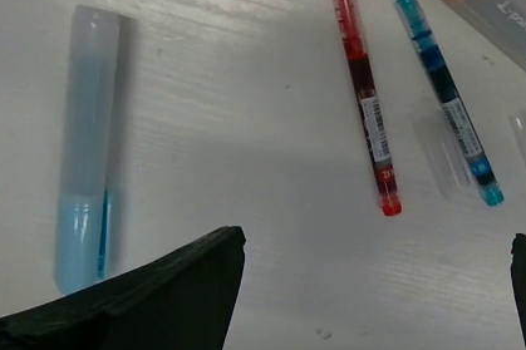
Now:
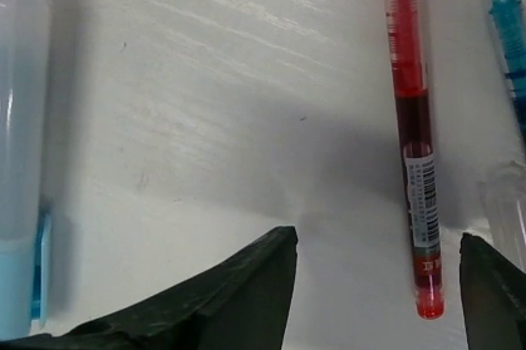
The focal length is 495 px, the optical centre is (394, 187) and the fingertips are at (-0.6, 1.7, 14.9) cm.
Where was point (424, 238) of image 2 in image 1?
[381, 154]
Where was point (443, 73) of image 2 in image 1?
[375, 46]
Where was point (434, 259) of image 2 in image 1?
[390, 168]
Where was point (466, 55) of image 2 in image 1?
[387, 31]
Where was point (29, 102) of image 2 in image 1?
[105, 98]
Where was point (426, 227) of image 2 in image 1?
[381, 146]
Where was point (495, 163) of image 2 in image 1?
[416, 99]
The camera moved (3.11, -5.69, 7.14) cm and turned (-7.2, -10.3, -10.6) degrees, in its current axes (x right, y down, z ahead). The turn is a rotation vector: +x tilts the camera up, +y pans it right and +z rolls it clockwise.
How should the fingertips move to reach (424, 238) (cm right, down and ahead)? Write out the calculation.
Same point in image 1: (381, 154)
Lens distortion: small
Corrected for the turn = (381, 154) rotated by (7.2, 10.3, 10.6) degrees = (483, 97)
Shift in y = 97 − 238 = -141 px
Pixels from centre = 97 − 187 = -90 px
Depth = (focal length × move down − pixels from centre × move ahead) ÷ shift = (495 × (-5.69) − (-90) × 7.14) ÷ (-141) = (-2816.55 − (-642.6)) ÷ (-141) = -2173.95 ÷ (-141) = 15.4 cm
Right of the camera = (x − centre x) × depth ÷ focal length = (424 − 394) × 15.4 ÷ 495 = 0.9 cm
Down from the camera = (y − centre y) × depth ÷ focal length = (238 − 187) × 15.4 ÷ 495 = 1.6 cm
Offset = (right, down, depth) − fingertips = (0.9, 1.6, 15.4) − (-0.6, 1.7, 14.9) = (1.5, -0.1, 0.5) cm
Would closing now pinch that exact spot? yes
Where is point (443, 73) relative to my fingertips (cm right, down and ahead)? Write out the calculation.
Same point in image 1: (375, 46)
Lens distortion: small
Corrected for the turn = (375, 46) rotated by (7.2, 10.3, 10.6) degrees = (499, -19)
Shift in y = -19 − 73 = -92 px
Pixels from centre = -19 − 187 = -206 px
Depth = (focal length × move down − pixels from centre × move ahead) ÷ shift = (495 × (-5.69) − (-206) × 7.14) ÷ (-92) = (-2816.55 − (-1470.84)) ÷ (-92) = -1345.71 ÷ (-92) = 14.6 cm
Right of the camera = (x − centre x) × depth ÷ focal length = (443 − 394) × 14.6 ÷ 495 = 1.4 cm
Down from the camera = (y − centre y) × depth ÷ focal length = (73 − 187) × 14.6 ÷ 495 = -3.4 cm
Offset = (right, down, depth) − fingertips = (1.4, -3.4, 14.6) − (-0.6, 1.7, 14.9) = (2.0, -5.1, -0.3) cm
Would closing now pinch that exact spot? no
